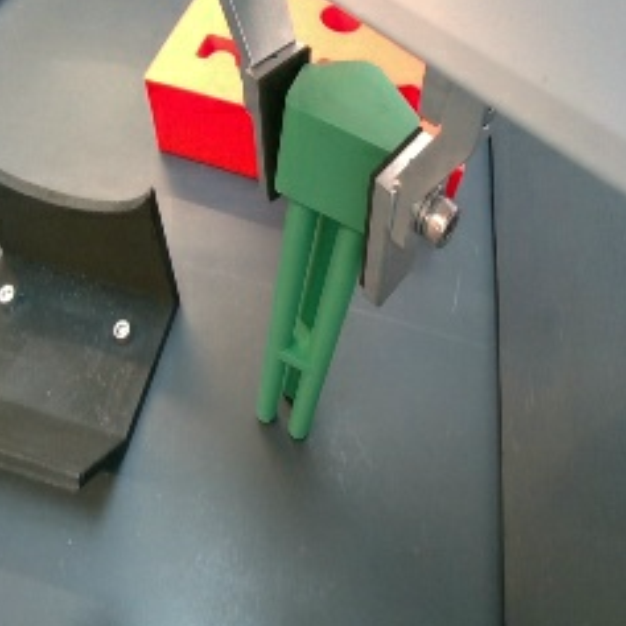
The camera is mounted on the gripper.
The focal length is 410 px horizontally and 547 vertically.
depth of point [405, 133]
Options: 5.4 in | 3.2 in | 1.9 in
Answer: 5.4 in
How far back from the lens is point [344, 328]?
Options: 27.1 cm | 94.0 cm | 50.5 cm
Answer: 27.1 cm
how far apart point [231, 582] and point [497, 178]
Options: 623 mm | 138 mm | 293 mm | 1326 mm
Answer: 293 mm
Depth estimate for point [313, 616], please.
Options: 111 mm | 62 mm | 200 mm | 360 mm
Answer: 200 mm
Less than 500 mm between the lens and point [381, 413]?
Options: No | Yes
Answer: Yes
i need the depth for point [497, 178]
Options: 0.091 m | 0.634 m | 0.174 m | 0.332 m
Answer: 0.332 m
